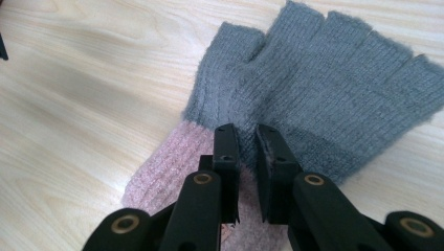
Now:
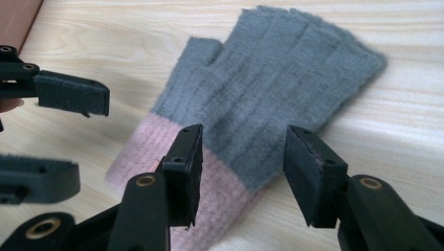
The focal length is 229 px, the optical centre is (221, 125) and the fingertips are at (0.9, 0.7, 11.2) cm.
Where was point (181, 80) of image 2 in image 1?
[214, 78]
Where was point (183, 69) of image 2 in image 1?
[215, 64]
